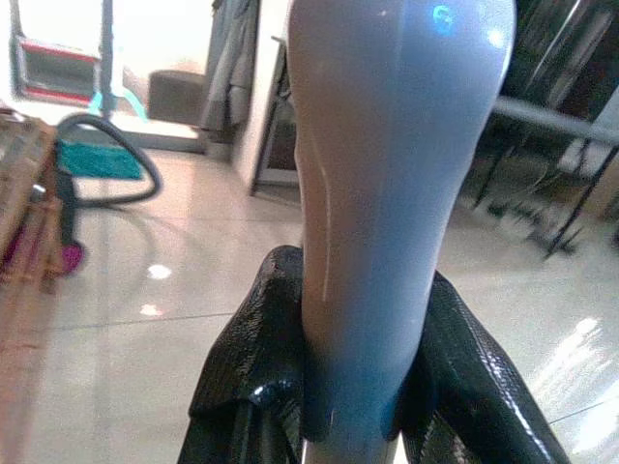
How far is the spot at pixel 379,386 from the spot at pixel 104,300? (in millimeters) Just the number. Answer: 1063
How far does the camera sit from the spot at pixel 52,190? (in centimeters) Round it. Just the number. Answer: 87
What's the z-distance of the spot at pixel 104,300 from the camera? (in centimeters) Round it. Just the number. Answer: 98
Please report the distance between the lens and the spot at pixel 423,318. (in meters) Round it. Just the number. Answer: 0.06
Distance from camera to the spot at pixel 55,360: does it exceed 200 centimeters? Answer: No.
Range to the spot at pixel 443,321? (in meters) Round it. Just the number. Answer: 0.07
